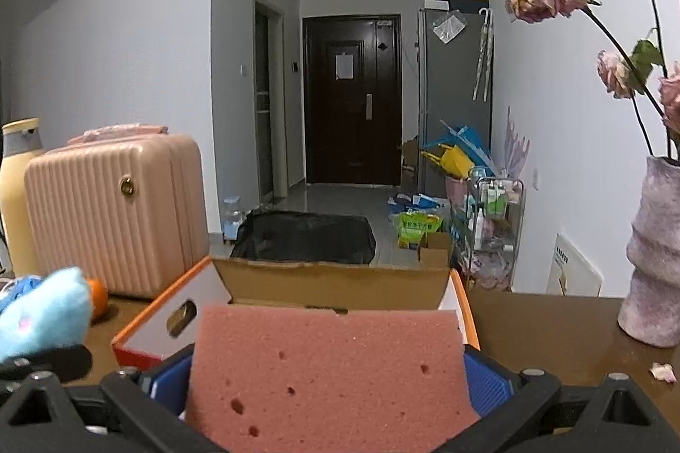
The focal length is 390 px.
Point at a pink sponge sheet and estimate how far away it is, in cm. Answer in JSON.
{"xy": [278, 381], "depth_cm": 11.5}
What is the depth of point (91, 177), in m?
0.478
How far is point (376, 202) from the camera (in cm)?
416.1
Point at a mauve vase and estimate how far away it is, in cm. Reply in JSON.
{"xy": [662, 288], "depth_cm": 36.7}
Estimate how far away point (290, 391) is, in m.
0.116
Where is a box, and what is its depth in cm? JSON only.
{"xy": [436, 245], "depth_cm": 222.5}
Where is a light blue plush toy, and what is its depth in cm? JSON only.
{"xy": [53, 317], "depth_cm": 15.8}
